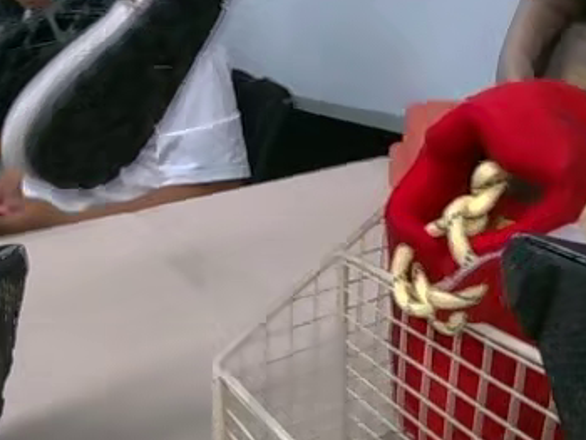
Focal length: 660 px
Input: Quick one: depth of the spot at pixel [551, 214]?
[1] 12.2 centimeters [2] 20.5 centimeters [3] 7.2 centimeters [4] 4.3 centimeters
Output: [2] 20.5 centimeters
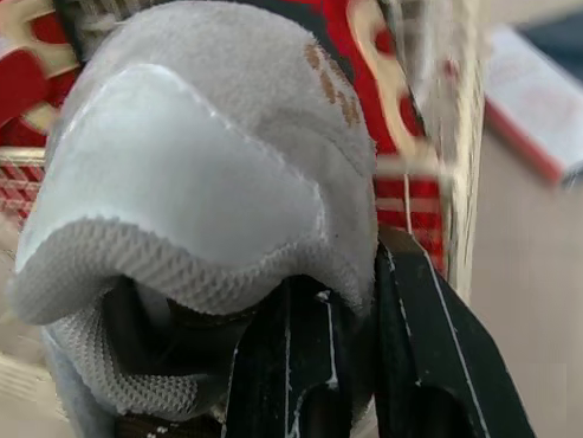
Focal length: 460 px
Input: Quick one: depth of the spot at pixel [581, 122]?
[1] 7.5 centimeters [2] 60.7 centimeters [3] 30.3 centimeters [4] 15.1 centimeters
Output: [3] 30.3 centimeters
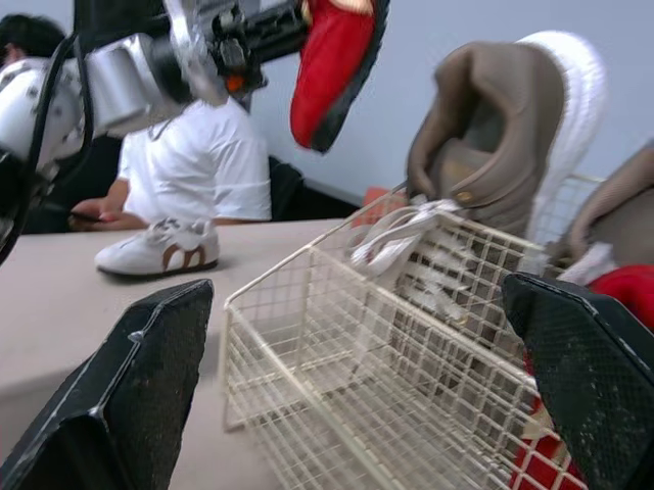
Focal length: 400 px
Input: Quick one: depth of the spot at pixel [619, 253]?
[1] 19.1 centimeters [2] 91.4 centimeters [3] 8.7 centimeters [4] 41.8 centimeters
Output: [1] 19.1 centimeters
